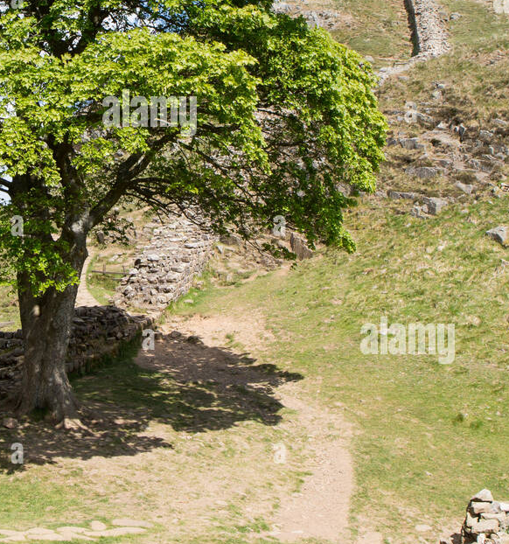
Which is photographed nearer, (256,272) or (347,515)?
(347,515)

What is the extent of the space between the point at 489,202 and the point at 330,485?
57.0 feet

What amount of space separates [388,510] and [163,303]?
14474 millimetres

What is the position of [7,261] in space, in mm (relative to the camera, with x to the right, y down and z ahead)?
(-5561, -219, 17377)

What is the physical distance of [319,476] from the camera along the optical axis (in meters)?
19.6

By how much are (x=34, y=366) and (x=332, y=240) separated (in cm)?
820

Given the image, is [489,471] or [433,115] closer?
[489,471]

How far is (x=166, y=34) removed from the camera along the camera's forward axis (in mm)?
15395

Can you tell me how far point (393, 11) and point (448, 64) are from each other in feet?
71.1

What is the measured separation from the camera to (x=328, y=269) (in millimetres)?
32103

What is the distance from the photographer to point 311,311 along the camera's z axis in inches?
1175

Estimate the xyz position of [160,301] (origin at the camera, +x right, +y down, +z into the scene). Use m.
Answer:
(-3.66, 1.10, 30.72)

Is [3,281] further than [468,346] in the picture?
No

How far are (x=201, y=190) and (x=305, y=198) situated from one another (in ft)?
9.32

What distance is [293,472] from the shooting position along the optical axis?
1966 centimetres

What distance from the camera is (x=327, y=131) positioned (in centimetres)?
1804

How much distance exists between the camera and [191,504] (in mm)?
17101

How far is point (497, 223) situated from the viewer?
31381 millimetres

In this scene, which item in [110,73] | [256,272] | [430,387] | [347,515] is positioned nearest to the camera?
[110,73]

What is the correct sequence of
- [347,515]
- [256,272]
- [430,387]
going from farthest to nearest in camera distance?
1. [256,272]
2. [430,387]
3. [347,515]

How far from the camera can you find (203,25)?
16960 millimetres

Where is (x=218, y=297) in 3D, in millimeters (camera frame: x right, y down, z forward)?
(-1491, 980, 32027)

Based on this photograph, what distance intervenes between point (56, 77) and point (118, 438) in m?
9.40
